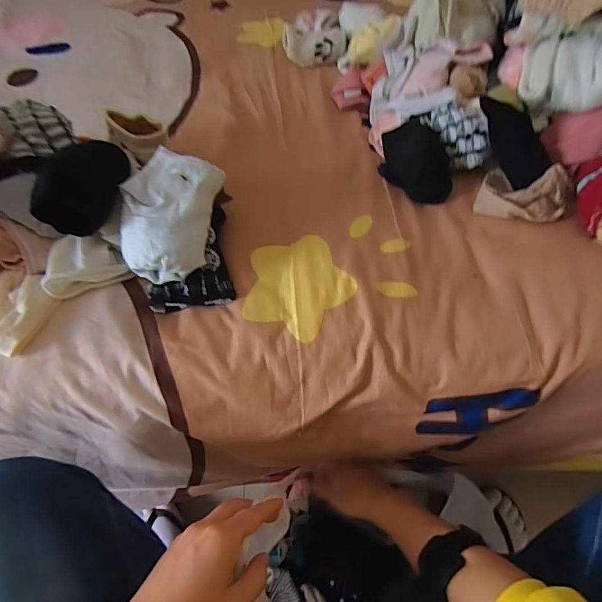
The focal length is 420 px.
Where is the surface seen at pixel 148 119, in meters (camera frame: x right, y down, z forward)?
(-0.157, -0.187, 0.431)

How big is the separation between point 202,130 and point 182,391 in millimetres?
345

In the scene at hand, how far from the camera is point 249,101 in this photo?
59.1 cm

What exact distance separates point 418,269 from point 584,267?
0.520 feet

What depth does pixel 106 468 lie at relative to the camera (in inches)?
18.10

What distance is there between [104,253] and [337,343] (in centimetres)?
23.0

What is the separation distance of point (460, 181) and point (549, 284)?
0.539 ft

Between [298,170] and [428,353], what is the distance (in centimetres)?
26.7

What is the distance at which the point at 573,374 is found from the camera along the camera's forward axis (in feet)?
1.263

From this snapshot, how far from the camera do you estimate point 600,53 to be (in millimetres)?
431

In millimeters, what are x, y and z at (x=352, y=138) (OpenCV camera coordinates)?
(67, -212, 544)

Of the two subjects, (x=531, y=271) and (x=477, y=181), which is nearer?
(x=531, y=271)

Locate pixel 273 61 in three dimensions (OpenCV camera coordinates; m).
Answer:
(-0.043, -0.386, 0.671)

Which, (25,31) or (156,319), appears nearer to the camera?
(156,319)

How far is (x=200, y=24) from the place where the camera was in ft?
2.465

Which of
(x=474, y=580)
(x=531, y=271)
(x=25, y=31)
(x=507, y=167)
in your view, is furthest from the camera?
(x=25, y=31)

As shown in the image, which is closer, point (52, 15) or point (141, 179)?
point (141, 179)

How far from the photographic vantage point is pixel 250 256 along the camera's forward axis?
0.415m

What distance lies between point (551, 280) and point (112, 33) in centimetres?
78.0

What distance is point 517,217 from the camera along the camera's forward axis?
0.444 meters

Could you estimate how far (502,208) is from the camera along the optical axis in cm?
44.7

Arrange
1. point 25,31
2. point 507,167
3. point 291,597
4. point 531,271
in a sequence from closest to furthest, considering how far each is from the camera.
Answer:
point 531,271
point 507,167
point 291,597
point 25,31

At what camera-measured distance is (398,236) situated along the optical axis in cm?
43.9
